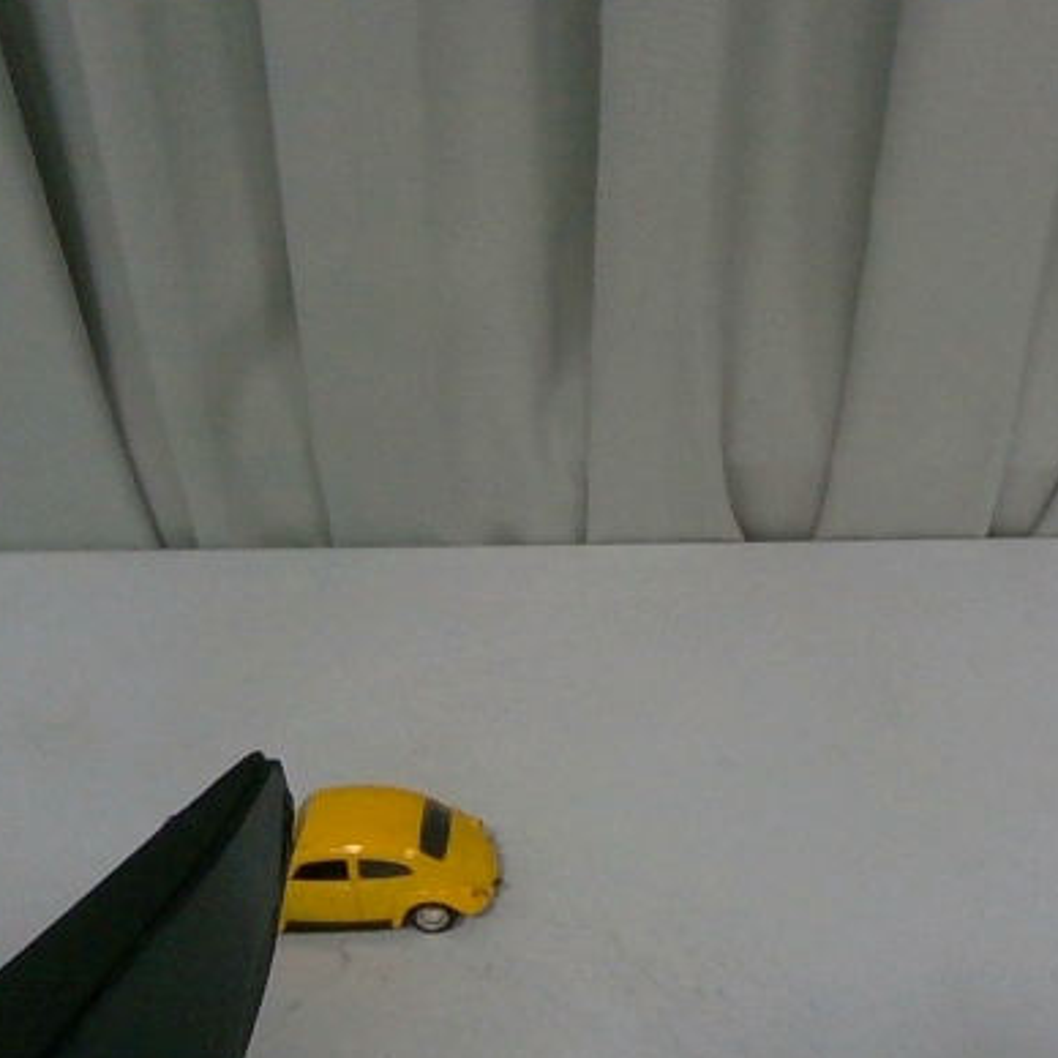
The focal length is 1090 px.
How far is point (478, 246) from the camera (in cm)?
51.0
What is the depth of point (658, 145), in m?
0.473
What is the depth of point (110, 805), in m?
0.463
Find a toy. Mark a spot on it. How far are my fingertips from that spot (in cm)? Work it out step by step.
Where the fingertips would meet: at (678, 761), depth ~ 10.0 cm
Toy: at (388, 857), depth ~ 37.5 cm
Forward = object depth - fingertip depth = 37.5 - 10.0 = 27.5 cm
Right of the fingertips ~ -7.9 cm
Down from the fingertips ~ 9.5 cm
Total distance = sqrt(forward**2 + right**2 + down**2) = sqrt(27.5**2 + (-7.9)**2 + 9.5**2) = 30.1 cm
